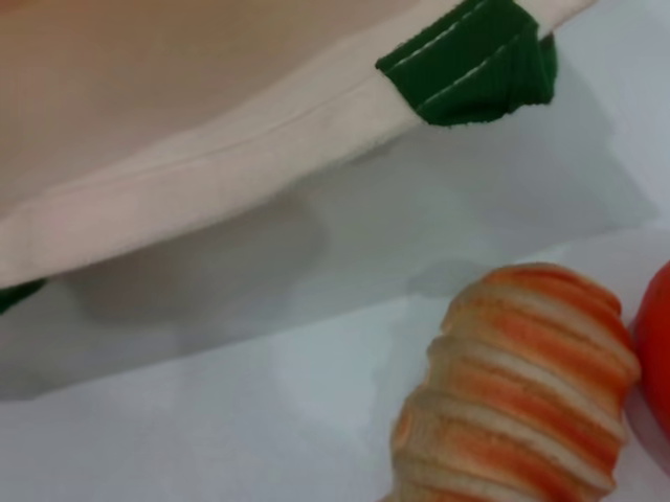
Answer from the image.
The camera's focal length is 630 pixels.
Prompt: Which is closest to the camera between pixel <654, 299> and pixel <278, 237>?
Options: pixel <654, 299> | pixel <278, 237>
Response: pixel <654, 299>

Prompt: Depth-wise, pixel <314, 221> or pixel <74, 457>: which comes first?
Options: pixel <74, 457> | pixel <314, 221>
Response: pixel <74, 457>

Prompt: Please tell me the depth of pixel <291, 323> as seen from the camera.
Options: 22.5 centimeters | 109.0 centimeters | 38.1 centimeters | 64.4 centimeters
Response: 22.5 centimeters

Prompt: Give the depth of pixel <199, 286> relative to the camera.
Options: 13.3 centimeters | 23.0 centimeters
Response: 23.0 centimeters

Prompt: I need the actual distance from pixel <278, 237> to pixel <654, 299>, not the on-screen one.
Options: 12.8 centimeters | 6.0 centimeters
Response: 12.8 centimeters

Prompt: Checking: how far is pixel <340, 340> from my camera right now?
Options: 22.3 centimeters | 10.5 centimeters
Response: 22.3 centimeters

